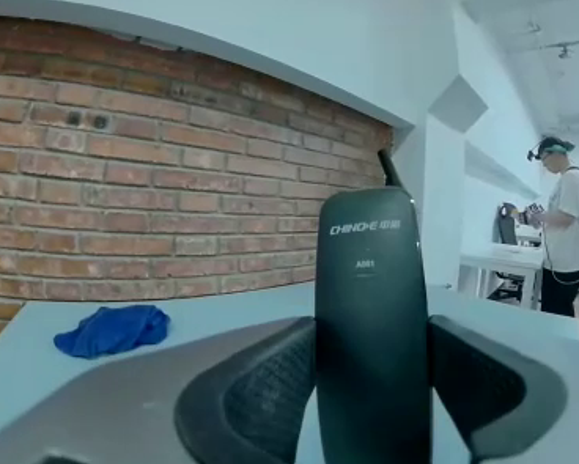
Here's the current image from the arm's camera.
camera to the surface at (438, 304) distance pls
In mm, please. Answer: Approximately 622mm.
Could you estimate how far the handset at (375, 364) is from the camera in mm? Answer: Approximately 84mm.
How much distance separates the camera from the surface at (268, 313) in mm? Answer: Approximately 628mm.
Give me the depth of the surface at (483, 261). In mm, please. Answer: Approximately 1123mm.
At what distance from the camera does the surface at (438, 189) appear in mm? Answer: Approximately 902mm.
